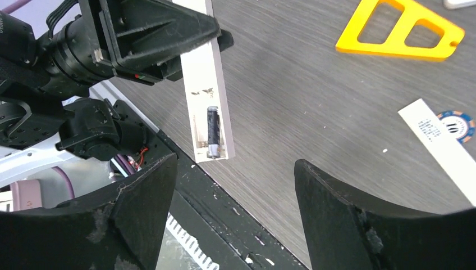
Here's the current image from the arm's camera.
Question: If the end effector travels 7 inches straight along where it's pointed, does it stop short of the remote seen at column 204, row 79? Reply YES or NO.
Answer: NO

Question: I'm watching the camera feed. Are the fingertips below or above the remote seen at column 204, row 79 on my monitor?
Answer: below

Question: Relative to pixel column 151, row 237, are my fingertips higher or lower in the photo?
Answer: higher

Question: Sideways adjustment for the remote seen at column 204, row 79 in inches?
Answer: left: 1.0

